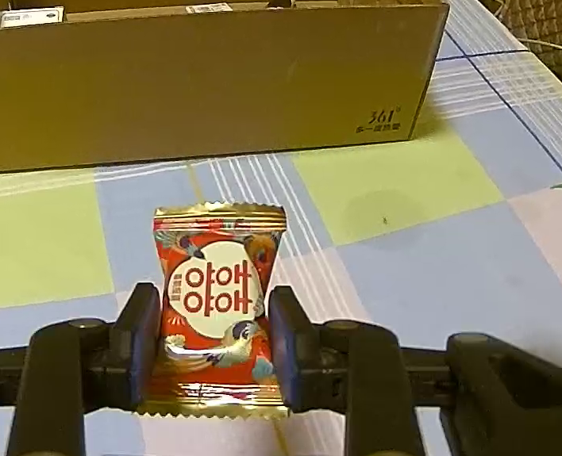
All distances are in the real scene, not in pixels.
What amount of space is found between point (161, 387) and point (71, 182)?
31.0cm

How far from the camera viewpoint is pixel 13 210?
391 mm

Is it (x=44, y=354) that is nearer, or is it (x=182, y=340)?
(x=44, y=354)

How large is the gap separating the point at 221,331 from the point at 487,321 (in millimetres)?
273

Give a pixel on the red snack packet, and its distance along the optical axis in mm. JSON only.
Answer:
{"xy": [217, 296], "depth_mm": 155}

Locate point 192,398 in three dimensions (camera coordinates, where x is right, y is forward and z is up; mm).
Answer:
(-21, 139, -42)

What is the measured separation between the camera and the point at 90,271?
0.37m

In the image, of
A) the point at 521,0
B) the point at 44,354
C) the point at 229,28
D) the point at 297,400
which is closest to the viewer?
the point at 44,354

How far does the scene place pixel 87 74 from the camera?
0.35 meters

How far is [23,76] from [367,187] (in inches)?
10.11

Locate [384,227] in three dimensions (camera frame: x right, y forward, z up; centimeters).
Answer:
(7.4, 41.8, 0.0)

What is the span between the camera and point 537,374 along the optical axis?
8.8 cm

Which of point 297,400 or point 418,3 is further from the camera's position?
point 418,3

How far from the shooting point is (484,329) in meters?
0.37

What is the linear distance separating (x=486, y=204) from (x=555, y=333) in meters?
0.12

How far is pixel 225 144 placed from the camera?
1.426 feet

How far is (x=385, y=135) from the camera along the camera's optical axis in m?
0.46

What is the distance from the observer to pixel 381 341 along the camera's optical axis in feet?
0.34
